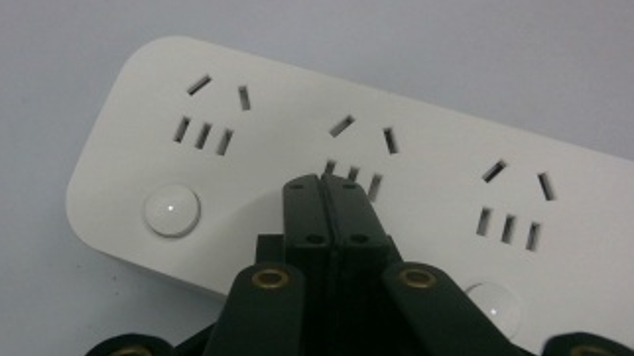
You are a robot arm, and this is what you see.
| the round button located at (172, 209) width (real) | 14 mm |
